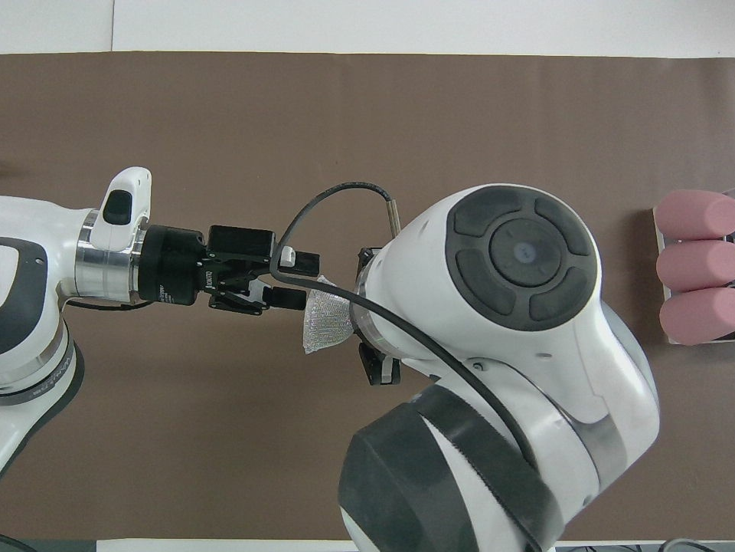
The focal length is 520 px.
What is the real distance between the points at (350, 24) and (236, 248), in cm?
62.7
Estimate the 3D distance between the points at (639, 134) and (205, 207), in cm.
74.1
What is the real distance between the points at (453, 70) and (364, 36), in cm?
16.5
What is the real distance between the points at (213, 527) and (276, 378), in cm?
24.5
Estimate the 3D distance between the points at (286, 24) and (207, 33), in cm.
13.8
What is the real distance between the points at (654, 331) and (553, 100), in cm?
41.4
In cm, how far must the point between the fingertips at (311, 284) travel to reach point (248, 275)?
7.6
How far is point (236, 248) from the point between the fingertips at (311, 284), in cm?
10.4
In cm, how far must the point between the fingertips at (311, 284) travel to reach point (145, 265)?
16.0
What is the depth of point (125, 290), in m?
0.479
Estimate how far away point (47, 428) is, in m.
0.823
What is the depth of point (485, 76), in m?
0.893
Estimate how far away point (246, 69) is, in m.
0.891
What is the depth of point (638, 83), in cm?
89.0
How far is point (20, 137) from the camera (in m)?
0.884
